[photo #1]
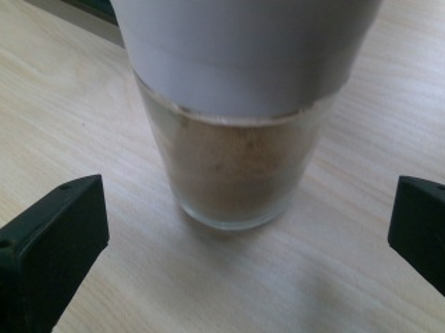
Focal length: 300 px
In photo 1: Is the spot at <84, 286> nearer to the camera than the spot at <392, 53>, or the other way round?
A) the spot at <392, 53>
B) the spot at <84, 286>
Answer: B)
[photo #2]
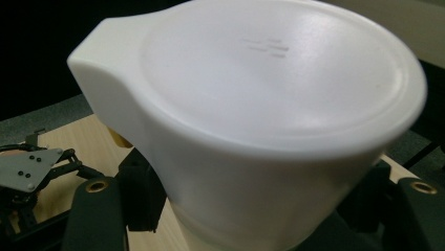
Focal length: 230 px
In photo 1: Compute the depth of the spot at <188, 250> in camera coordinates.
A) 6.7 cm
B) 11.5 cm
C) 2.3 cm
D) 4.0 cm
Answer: B)
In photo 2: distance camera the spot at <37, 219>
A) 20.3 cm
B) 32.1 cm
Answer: B)
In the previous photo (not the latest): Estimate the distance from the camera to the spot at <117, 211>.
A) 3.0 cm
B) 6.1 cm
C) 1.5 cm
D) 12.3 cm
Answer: D)
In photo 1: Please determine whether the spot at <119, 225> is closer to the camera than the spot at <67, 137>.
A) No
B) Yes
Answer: B)
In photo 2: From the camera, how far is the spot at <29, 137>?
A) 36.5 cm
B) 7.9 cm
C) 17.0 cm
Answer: A)
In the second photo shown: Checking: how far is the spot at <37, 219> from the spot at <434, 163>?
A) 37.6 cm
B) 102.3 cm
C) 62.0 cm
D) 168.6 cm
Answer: D)
